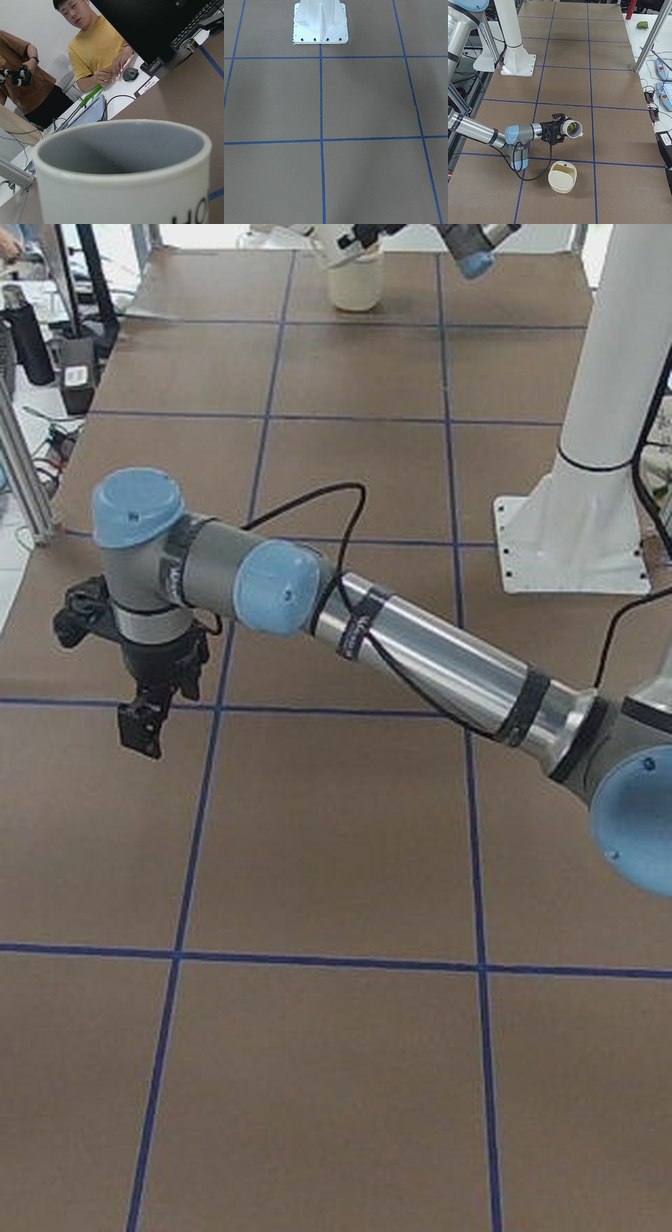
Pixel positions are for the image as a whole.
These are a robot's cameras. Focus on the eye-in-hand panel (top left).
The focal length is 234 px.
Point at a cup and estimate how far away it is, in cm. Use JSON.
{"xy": [116, 192], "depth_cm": 8.0}
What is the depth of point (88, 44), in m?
1.502
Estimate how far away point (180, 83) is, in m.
0.601
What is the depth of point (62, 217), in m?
0.091
